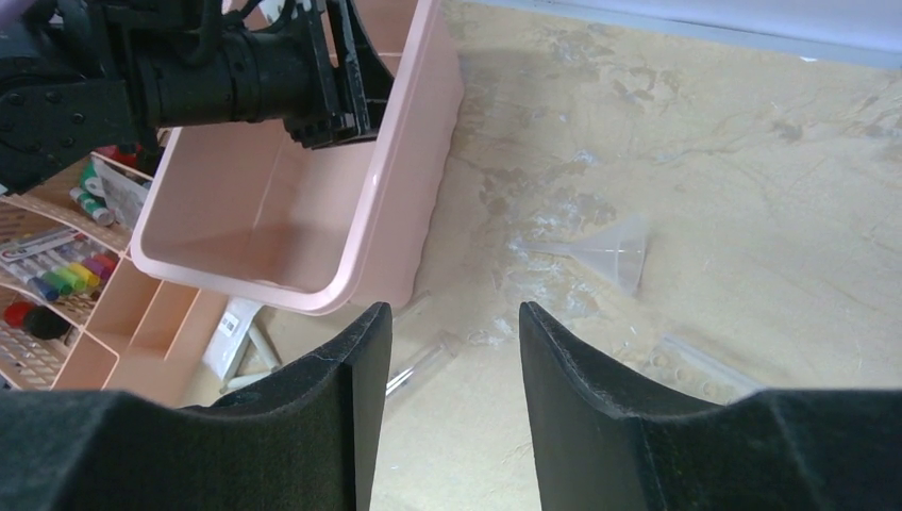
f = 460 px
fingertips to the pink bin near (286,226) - 401mm.
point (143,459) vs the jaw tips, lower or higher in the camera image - Lower.
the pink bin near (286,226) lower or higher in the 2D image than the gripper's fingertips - Higher.
